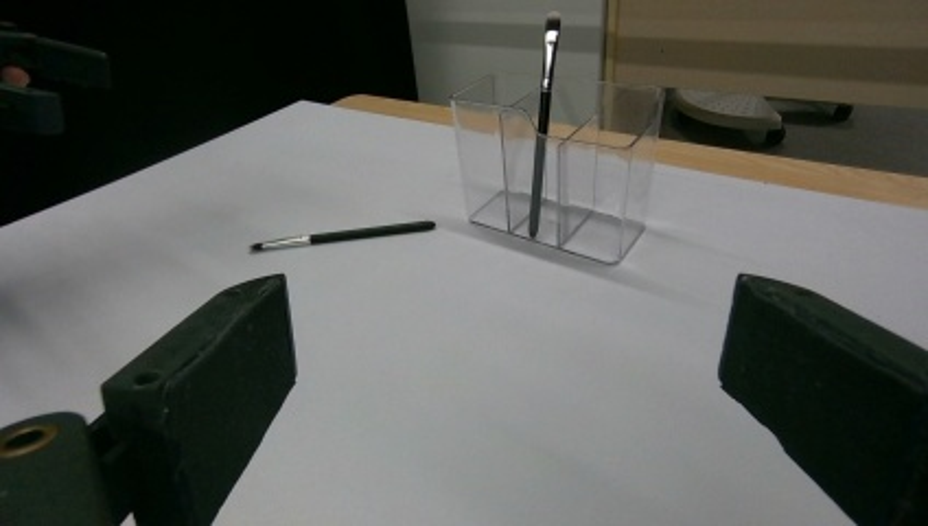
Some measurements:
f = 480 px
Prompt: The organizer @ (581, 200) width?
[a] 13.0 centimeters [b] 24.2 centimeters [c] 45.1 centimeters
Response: a

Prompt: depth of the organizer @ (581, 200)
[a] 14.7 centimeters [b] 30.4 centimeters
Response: b

